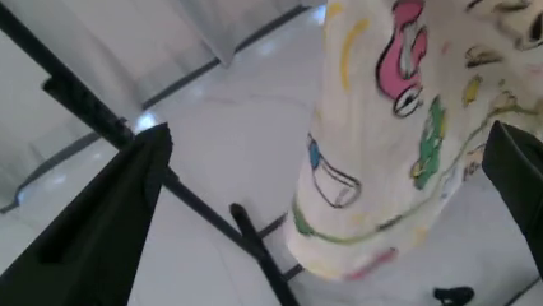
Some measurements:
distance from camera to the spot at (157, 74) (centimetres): 152.5
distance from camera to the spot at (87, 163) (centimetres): 152.5
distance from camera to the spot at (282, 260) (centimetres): 109.1
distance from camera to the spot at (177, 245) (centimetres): 122.7
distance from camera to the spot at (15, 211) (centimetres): 151.4
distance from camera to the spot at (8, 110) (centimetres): 137.7
